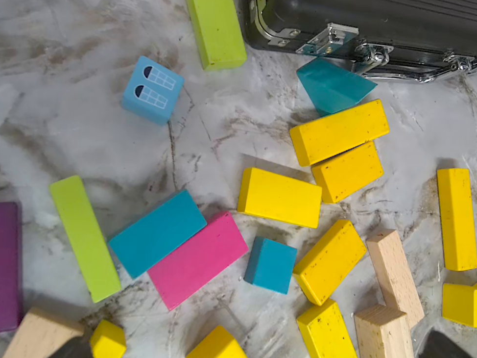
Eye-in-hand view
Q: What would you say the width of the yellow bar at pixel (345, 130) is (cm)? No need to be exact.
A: 3 cm.
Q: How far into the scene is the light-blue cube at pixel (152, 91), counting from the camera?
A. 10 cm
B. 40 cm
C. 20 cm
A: C
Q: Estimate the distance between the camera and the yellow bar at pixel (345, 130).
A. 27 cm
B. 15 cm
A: A
